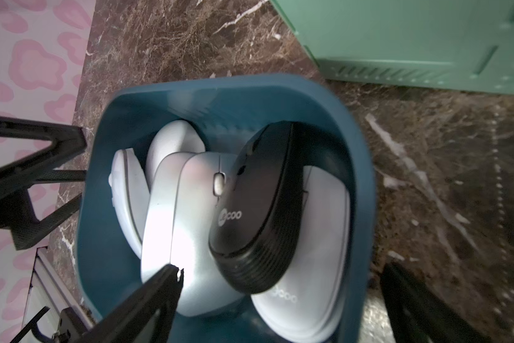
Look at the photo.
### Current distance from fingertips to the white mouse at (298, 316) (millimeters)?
18 mm.

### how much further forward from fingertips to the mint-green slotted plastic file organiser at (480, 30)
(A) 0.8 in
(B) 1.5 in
A

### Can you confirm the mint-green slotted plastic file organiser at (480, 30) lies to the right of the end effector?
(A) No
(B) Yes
B

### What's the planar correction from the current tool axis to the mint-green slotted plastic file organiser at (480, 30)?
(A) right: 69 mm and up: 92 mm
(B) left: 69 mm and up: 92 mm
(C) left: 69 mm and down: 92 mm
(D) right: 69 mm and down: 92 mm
A

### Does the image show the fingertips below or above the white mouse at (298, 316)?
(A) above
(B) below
A

